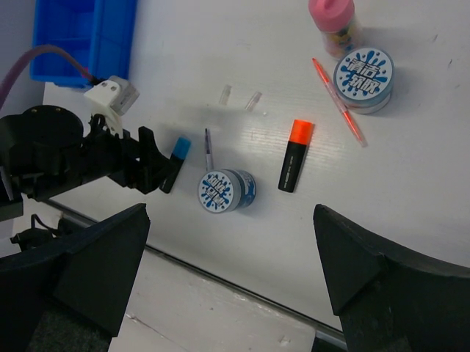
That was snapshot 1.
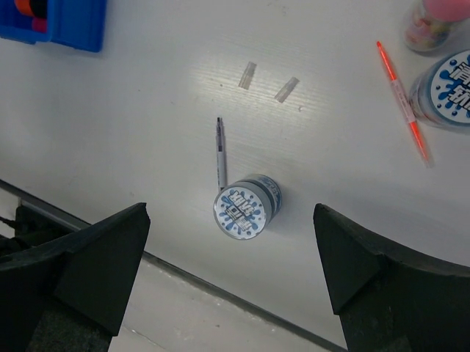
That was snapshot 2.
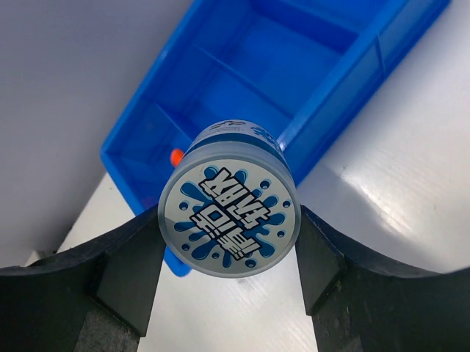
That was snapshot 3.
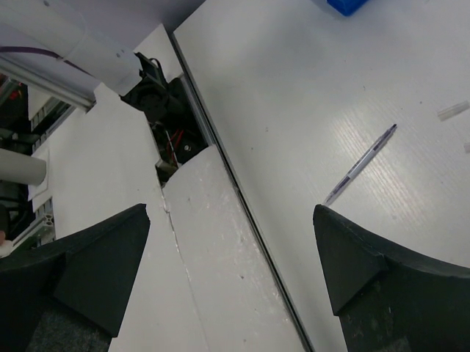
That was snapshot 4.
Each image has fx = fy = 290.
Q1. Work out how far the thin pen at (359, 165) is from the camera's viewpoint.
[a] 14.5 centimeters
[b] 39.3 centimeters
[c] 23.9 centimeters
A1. b

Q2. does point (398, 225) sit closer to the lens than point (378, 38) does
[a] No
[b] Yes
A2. b

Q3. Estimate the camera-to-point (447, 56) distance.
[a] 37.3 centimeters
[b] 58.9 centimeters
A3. a

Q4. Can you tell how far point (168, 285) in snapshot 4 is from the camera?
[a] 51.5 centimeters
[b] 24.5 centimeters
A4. a

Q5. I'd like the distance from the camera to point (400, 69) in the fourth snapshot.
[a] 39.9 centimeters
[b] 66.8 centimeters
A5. a

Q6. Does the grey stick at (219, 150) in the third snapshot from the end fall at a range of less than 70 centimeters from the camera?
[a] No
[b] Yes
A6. b

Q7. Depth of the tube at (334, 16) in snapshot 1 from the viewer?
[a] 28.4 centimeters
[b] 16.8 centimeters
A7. a

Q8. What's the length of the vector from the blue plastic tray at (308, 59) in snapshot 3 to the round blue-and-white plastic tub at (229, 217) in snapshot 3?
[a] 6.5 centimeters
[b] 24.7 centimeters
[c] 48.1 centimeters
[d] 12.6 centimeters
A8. b

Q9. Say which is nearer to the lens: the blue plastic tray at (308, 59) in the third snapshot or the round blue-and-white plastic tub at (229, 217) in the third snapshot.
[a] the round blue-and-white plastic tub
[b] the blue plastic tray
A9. a

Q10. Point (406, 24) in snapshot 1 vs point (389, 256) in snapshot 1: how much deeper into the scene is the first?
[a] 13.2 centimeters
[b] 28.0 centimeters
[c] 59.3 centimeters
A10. b

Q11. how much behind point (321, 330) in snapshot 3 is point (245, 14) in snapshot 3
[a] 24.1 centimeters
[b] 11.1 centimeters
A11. a

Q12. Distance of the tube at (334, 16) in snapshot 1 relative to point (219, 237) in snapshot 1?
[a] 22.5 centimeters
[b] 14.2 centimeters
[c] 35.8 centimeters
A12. c

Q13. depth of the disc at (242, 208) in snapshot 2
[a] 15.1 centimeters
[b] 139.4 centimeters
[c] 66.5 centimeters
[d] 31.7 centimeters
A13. d

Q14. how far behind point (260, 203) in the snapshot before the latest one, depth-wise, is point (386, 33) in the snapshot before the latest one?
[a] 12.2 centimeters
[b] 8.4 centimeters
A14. b

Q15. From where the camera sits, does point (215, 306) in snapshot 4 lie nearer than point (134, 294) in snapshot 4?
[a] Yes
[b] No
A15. a

